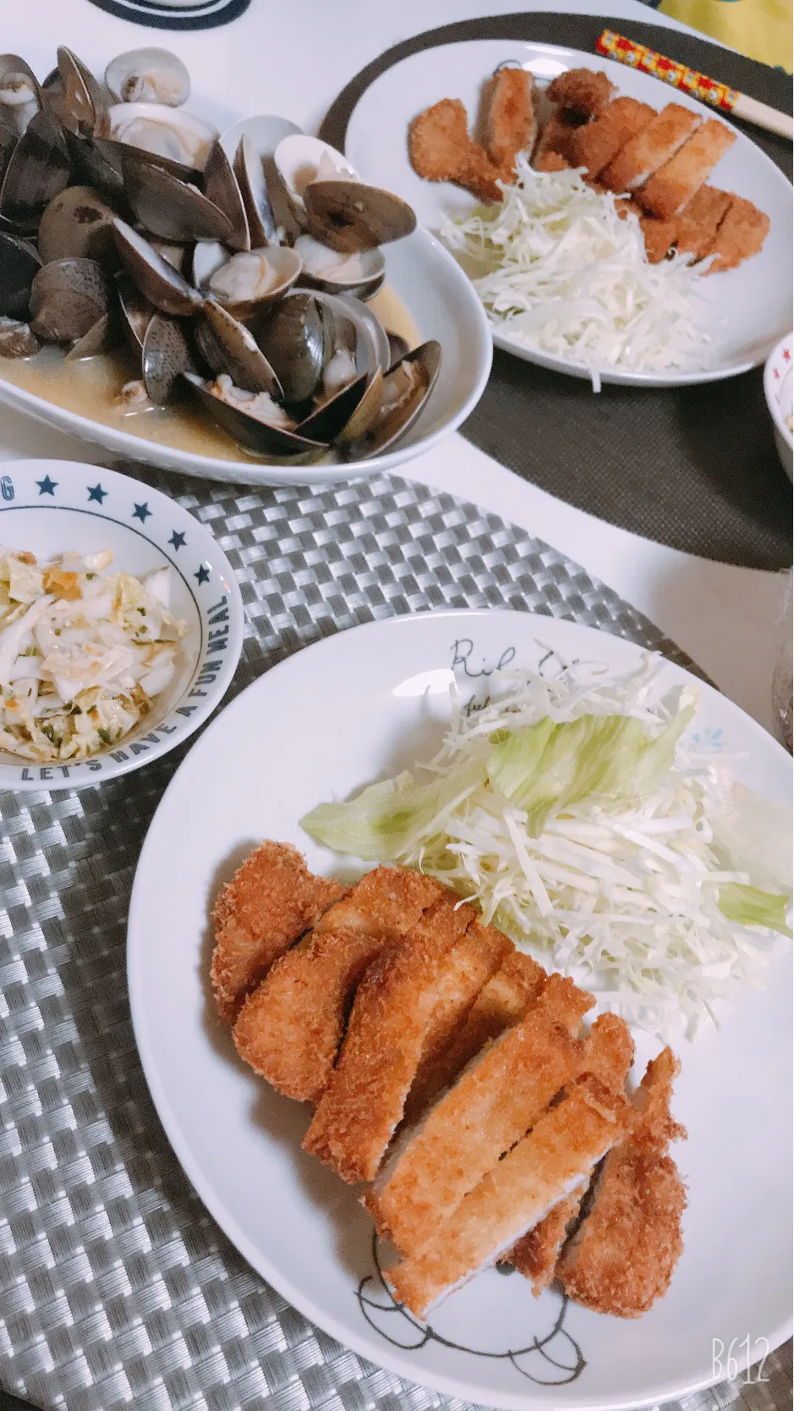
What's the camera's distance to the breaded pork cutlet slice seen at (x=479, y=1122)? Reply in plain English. In this image, the depth of the breaded pork cutlet slice seen at (x=479, y=1122) is roughly 30.4 cm.
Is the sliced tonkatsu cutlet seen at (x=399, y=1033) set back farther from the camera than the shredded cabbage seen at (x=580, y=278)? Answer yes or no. no
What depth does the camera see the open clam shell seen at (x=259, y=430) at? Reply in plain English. The distance from the camera to the open clam shell seen at (x=259, y=430) comes out to 40.0 cm.
